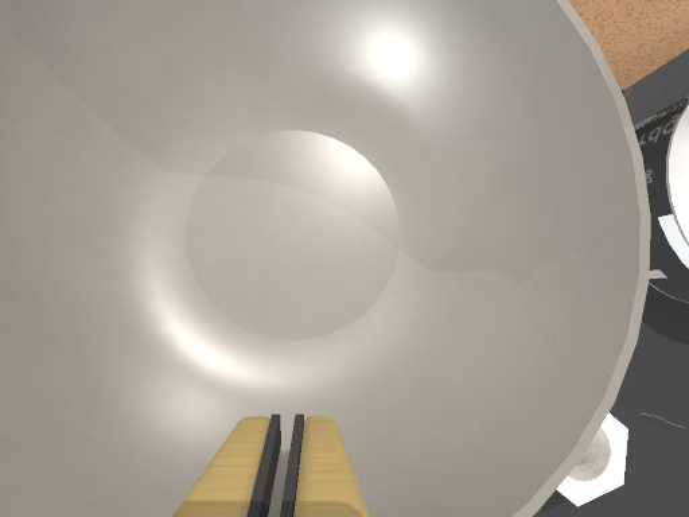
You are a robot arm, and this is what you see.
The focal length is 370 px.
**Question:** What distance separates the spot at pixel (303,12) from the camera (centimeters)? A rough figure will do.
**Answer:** 13 centimetres

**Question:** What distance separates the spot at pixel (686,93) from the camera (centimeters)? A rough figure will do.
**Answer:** 16 centimetres

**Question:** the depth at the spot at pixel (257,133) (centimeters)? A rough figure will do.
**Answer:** 14 centimetres

